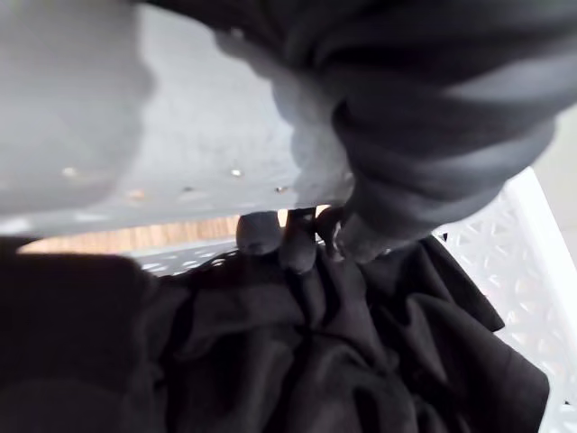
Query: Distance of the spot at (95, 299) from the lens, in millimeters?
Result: Maybe 77 millimeters.
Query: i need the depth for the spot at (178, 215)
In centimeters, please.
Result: Looks like 8.0 centimeters.
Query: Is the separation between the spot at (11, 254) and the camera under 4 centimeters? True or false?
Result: false
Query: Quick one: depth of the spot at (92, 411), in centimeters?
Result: Around 6.4 centimeters.
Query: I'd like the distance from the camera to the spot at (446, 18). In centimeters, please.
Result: It's 3.3 centimeters away.
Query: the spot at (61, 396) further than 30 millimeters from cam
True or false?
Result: true
